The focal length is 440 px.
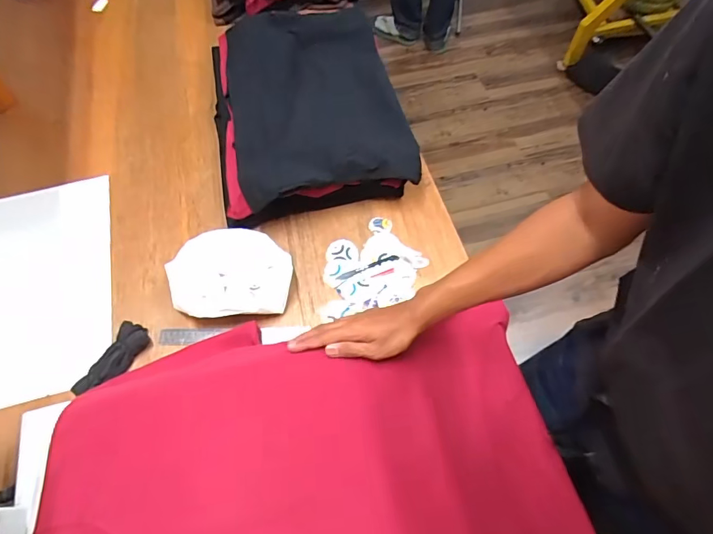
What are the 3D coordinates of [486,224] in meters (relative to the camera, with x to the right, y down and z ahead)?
(0.508, -0.165, 1.717)

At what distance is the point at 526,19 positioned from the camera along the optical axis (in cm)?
242.7

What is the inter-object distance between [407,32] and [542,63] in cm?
70.7

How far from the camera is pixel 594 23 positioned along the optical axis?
204.8 centimetres

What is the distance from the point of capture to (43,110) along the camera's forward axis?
99.5 centimetres

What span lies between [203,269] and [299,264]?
0.162m

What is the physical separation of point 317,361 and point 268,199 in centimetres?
28.5

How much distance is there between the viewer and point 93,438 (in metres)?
0.552

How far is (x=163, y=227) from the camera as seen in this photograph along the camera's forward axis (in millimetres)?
829

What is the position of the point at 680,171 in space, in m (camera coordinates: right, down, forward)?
(0.224, -0.066, 0.300)

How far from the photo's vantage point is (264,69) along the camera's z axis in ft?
2.951

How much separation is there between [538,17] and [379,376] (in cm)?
256.2

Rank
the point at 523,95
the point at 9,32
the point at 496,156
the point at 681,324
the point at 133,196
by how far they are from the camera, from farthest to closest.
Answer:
the point at 523,95 > the point at 496,156 > the point at 9,32 > the point at 133,196 > the point at 681,324

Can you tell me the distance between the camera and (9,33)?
104.7 cm

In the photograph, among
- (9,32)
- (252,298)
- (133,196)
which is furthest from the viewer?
(9,32)

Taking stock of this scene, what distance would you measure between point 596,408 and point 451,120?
1744mm

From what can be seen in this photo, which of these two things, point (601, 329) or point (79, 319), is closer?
point (601, 329)

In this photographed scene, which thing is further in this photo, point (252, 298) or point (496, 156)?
point (496, 156)

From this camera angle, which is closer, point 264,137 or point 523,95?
point 264,137

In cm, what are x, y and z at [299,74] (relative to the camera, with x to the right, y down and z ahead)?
(-11.2, -38.4, 88.4)

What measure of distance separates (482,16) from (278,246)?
2.345 metres

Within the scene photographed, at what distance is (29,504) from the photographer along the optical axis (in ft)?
1.833

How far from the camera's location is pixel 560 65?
2.221 metres
